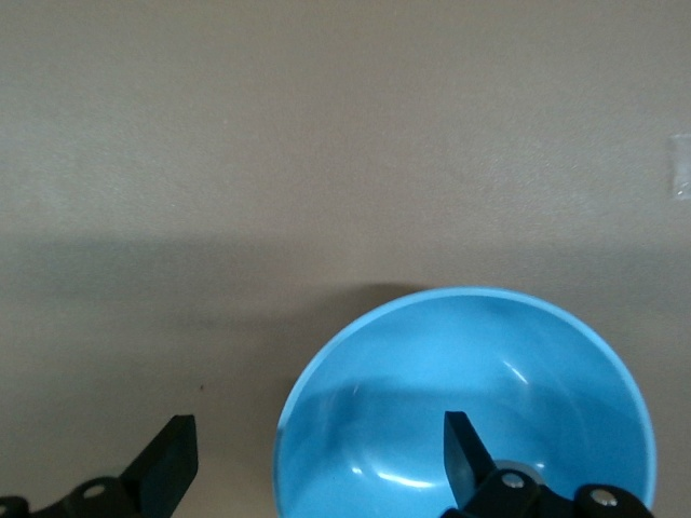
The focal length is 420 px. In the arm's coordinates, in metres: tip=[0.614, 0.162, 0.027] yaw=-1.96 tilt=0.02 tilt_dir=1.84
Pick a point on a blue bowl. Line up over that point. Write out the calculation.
Blue bowl: at (553, 404)
Spot straight below the gripper: (324, 408)
Offset right in the image ≈ 0.098 m
Offset up in the image ≈ -0.001 m
Image right, in the arm's axes = (cos(yaw), sin(yaw)) = (cos(-1.96), sin(-1.96)) = (-0.379, -0.925)
Image up, in the arm's axes = (-sin(yaw), cos(yaw)) = (0.925, -0.379)
Move = offset right · image right + offset up · image up = 0.098 · (-0.379, -0.925) + (-0.001) · (0.925, -0.379) = (-0.038, -0.090) m
Target = tip + move = (0.614, 0.162) + (-0.038, -0.090) = (0.576, 0.072) m
Distance to move = √((-0.038)² + (-0.090)²) = 0.098 m
Lined up already (within 0.02 m)? 0.098 ≥ 0.02, so no
